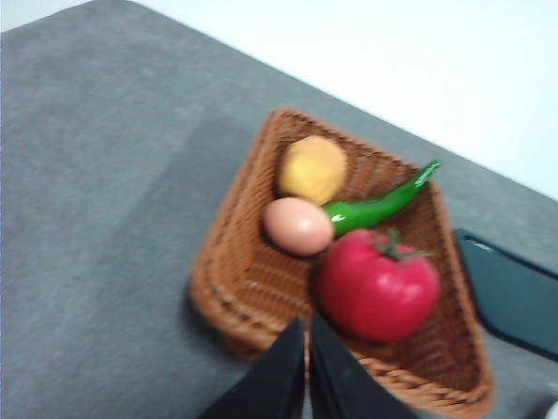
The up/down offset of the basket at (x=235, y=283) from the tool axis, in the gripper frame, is 73 millimeters down.
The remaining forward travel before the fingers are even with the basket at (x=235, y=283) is 163 millimeters.
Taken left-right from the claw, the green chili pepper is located 70 millimeters to the right.
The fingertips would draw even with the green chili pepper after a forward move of 292 millimeters.
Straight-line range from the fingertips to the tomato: 154 millimeters.
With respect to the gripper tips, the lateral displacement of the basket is 52 millimeters to the left.
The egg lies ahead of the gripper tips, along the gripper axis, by 204 millimeters.
